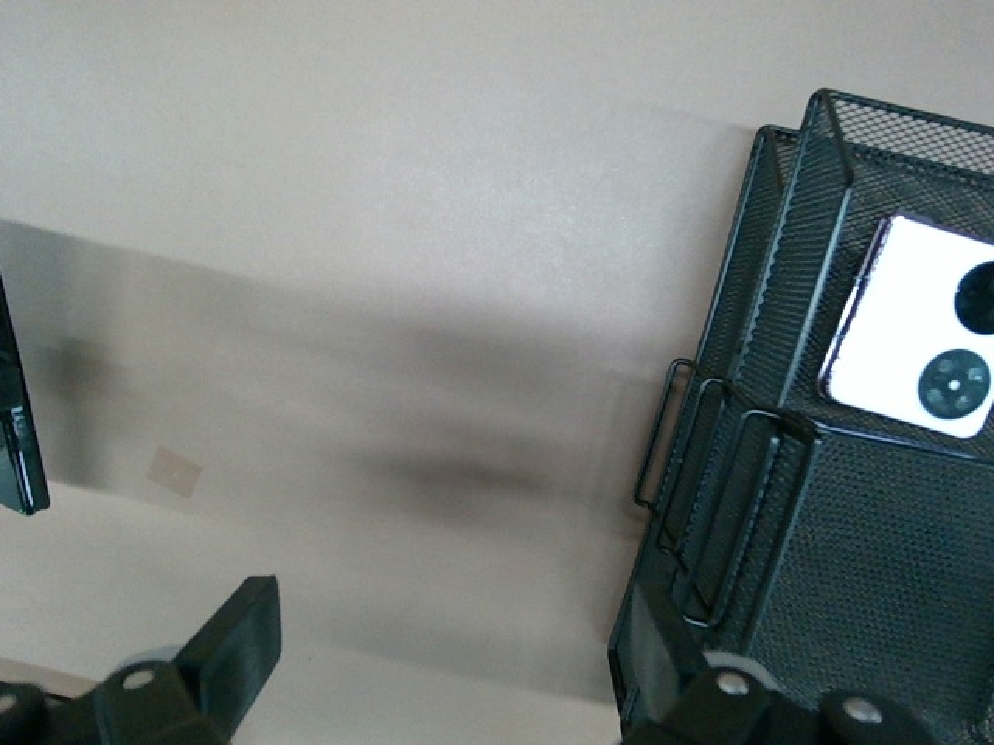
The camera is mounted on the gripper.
Q1. Quick sanity check: is the phone at (909,357) closer than 100 millimeters to the end effector tips?
A1. no

